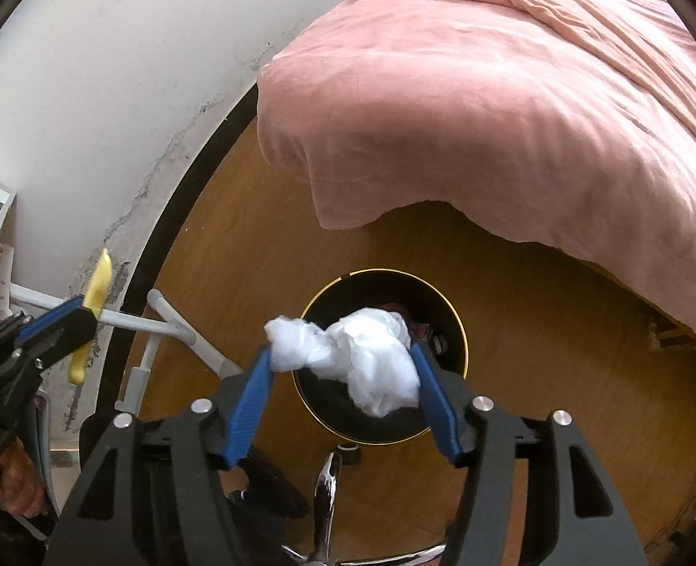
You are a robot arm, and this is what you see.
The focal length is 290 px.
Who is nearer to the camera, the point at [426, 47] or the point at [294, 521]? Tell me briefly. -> It looks like the point at [426, 47] is nearer.
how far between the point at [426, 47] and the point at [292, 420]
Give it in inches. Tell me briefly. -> Straight line: 30.7 inches.
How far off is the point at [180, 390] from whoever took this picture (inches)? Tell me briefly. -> 29.2 inches or so.
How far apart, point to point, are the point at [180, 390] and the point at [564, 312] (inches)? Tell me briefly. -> 43.2 inches or so.
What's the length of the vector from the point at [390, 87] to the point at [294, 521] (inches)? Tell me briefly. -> I'd say 34.9 inches.
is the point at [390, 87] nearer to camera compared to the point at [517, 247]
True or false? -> True.
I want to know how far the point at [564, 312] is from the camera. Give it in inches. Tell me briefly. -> I'd say 20.6 inches.
